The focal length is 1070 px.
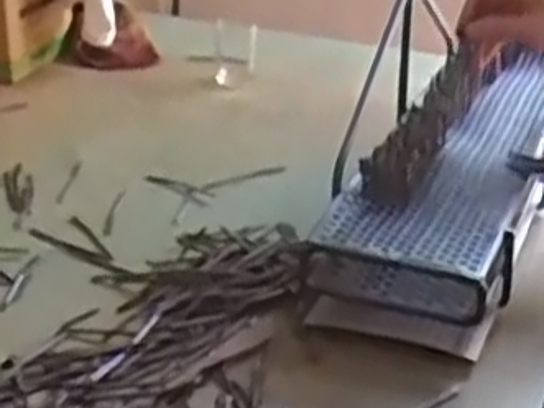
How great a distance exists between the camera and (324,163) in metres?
1.187

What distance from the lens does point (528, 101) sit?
138.8cm

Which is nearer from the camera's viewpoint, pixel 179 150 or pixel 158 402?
pixel 158 402

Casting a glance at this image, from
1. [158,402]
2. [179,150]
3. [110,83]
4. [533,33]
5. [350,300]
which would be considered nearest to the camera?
[158,402]

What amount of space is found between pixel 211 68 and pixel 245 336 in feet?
2.125

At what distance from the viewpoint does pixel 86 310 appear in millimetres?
923

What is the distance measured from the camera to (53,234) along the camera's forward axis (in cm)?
103.3

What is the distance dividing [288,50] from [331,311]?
66.6cm

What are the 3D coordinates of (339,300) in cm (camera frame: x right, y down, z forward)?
(5.5, 7.8, 86.5)

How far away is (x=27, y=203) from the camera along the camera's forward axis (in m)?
1.091

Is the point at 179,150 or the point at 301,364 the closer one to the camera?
the point at 301,364

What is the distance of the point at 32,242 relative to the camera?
1.019 m

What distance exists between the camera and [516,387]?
815 mm

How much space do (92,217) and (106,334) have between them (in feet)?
0.723

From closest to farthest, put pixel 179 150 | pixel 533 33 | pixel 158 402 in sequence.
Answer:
pixel 158 402 → pixel 533 33 → pixel 179 150

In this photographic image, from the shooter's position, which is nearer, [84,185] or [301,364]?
[301,364]

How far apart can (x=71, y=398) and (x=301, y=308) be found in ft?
0.706

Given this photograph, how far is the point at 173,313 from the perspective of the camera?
0.890m

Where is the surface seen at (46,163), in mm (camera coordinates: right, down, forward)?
(-255, -45, 1235)

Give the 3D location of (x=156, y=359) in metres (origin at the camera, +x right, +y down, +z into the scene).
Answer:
(-0.089, 0.121, 0.837)

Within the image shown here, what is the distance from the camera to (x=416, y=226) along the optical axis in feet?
3.013

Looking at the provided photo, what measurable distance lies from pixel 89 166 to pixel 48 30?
0.395 metres

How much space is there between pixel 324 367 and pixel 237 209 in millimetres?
332
